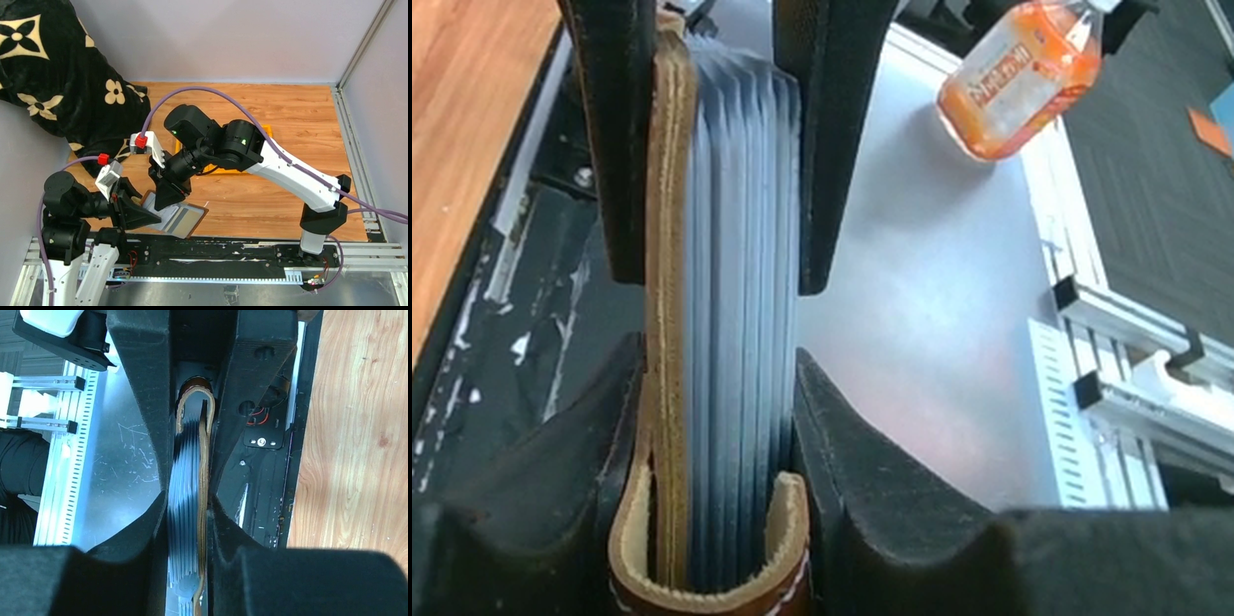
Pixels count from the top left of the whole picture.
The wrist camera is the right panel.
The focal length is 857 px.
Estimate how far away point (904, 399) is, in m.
0.633
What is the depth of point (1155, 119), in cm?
347.1
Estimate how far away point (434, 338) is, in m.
0.479
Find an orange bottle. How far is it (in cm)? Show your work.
Position in the image: (1025, 70)
Opposite edges: (999, 19), (1075, 99)
Size in pixels = √((1075 - 999)² + (99 - 19)²) = 110 px
True size ≈ 10.5 cm
Distance = focal length · true size / size in pixels = 857 · 10.5 / 110 = 81.8 cm
